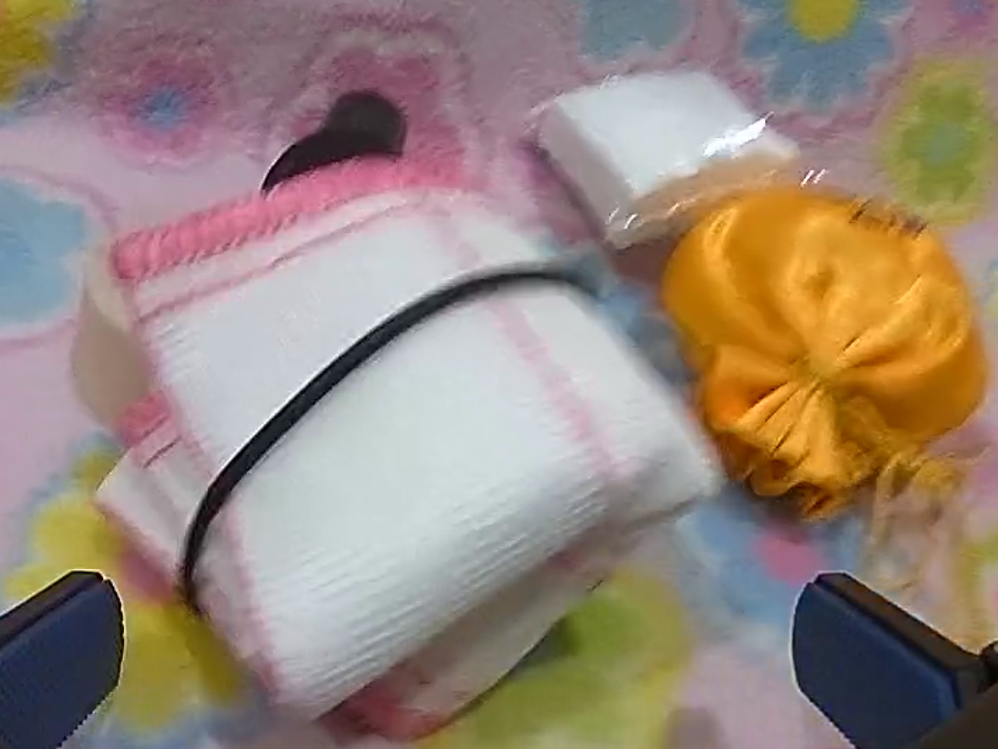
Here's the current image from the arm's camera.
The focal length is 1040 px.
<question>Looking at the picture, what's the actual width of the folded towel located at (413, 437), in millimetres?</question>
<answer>74</answer>
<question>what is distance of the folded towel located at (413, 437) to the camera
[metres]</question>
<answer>0.134</answer>
